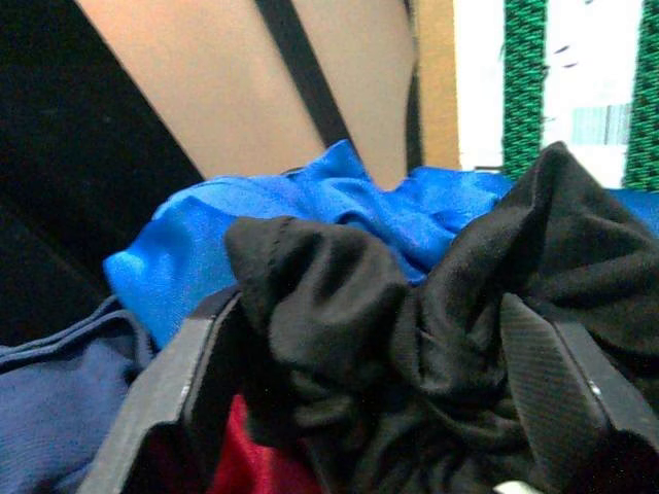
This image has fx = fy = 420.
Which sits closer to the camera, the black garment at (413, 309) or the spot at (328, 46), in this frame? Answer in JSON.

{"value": "black garment at (413, 309)"}

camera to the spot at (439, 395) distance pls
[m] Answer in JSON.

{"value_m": 0.089}

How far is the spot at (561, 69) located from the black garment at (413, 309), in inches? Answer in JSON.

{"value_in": 3.7}

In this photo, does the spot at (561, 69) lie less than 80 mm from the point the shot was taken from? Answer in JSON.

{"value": false}

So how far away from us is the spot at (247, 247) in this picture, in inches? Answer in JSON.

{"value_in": 3.6}

